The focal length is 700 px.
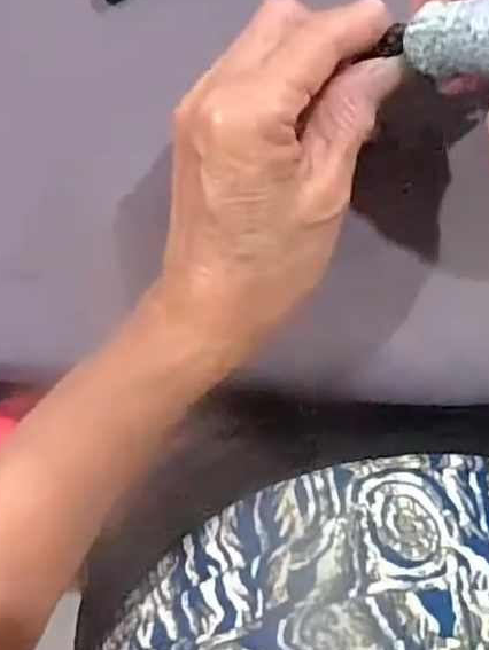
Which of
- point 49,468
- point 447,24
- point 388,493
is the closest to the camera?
point 447,24

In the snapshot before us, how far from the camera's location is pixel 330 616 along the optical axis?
10.15 inches

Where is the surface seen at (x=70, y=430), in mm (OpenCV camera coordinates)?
(-64, 39, 260)

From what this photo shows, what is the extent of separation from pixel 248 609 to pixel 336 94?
20.2 cm

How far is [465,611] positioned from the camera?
0.254 meters

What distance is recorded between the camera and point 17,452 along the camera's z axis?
0.265m

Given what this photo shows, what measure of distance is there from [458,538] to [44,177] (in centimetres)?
48.2

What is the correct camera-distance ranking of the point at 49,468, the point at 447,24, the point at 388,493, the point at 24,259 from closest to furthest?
the point at 447,24 < the point at 49,468 < the point at 388,493 < the point at 24,259

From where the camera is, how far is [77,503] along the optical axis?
263mm

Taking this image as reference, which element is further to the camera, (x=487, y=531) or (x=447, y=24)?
(x=487, y=531)

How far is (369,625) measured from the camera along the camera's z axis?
0.822ft

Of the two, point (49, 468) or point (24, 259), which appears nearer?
point (49, 468)

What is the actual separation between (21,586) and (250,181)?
0.173 m

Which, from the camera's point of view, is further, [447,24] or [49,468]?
[49,468]

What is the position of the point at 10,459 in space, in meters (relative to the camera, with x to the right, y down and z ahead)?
(-0.088, 0.051, 0.265)

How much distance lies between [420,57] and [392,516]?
0.176 meters

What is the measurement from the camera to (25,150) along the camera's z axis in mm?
603

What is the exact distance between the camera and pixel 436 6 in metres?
0.229

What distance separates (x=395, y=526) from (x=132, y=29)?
0.565 m

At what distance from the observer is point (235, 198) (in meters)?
0.224

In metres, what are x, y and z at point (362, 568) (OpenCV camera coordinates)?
(0.046, 0.095, 0.273)

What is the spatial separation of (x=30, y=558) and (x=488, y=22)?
0.242 metres

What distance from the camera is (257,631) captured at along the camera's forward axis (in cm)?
27.2
